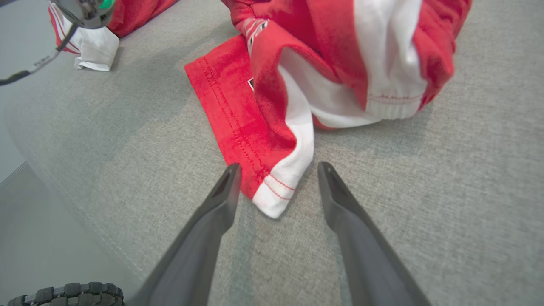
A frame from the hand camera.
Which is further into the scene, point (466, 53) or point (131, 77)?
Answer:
Point (131, 77)
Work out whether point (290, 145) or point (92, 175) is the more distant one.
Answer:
Point (92, 175)
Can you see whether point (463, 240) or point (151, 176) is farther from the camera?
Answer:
Point (151, 176)
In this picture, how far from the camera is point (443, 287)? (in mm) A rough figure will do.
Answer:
76 mm
